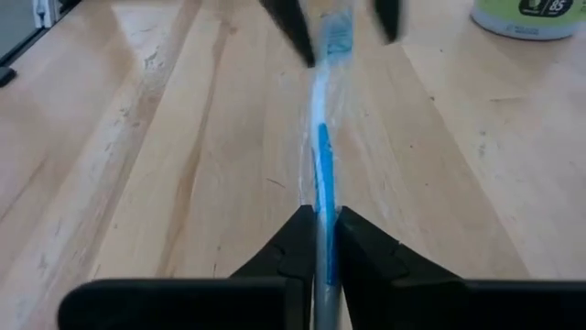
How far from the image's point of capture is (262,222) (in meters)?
0.18

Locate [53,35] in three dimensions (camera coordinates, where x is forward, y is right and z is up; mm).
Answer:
(359, -297, 161)

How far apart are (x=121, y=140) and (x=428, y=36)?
12.53 inches

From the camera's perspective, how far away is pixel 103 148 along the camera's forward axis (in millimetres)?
225

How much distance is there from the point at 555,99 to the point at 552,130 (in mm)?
43

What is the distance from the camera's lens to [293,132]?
9.02 inches

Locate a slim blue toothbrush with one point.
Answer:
(322,146)

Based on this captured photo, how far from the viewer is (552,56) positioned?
0.28 meters

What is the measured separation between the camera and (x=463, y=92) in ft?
0.83

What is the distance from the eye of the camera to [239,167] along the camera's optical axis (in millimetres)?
208

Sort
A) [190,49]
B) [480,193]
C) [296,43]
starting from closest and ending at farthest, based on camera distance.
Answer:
[296,43] < [480,193] < [190,49]

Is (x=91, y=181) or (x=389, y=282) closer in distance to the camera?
(x=389, y=282)

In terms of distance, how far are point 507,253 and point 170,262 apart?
186 mm

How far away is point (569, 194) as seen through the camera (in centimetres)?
18.1

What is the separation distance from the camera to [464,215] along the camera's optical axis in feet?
0.58

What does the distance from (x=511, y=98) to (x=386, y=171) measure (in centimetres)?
14.1

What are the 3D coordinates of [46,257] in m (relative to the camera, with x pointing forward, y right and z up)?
(0.169, -0.144, -0.053)

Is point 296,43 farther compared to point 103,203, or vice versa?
point 103,203
